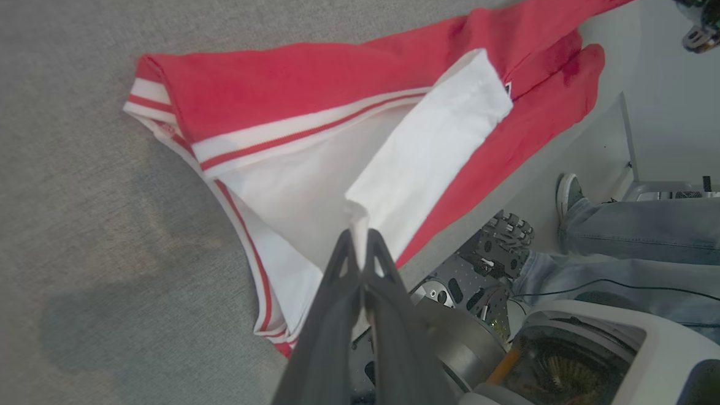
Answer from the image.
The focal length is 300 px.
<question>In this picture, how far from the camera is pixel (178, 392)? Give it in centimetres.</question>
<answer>17.3cm</answer>
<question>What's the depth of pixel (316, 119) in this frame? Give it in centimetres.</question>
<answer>18.8cm</answer>
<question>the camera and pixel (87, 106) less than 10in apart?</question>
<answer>yes</answer>
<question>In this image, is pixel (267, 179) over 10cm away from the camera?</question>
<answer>yes</answer>
